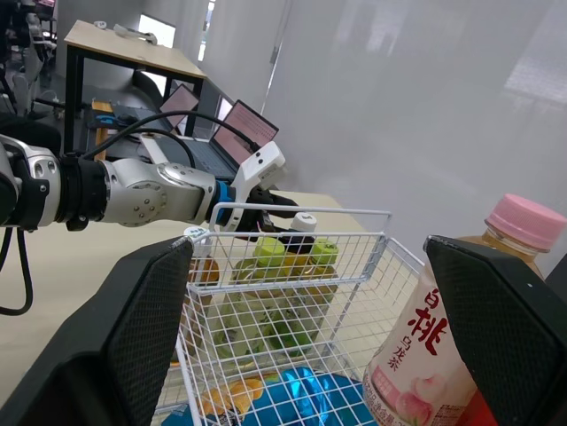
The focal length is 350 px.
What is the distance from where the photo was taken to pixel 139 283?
0.222ft

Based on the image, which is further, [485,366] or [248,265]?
[248,265]

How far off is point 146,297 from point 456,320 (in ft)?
0.243

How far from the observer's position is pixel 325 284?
32.6 centimetres

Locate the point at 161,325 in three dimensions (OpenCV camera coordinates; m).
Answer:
(-0.027, 0.024, 0.075)

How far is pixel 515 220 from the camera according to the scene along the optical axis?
0.155 metres

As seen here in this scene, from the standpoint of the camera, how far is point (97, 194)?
30.3cm

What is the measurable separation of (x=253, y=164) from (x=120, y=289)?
31.6 centimetres

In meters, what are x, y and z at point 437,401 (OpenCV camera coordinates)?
(0.080, 0.098, 0.180)

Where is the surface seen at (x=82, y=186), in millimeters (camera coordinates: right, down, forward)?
(-175, -24, 295)

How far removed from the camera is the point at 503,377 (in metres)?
0.070

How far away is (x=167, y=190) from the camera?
0.339 meters

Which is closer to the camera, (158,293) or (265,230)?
(158,293)

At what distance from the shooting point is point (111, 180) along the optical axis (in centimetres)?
31.0

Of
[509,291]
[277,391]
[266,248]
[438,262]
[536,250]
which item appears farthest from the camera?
[266,248]

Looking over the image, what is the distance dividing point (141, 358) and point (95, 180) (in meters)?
0.281

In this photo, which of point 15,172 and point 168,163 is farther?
point 168,163

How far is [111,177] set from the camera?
31.3cm

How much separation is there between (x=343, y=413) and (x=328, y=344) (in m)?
0.141

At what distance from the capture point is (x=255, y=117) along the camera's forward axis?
3.872 feet

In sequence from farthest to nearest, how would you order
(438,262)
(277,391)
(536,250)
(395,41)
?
(395,41) → (277,391) → (536,250) → (438,262)

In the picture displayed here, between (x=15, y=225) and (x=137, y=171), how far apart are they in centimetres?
10.5

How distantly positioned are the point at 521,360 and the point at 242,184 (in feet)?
1.067
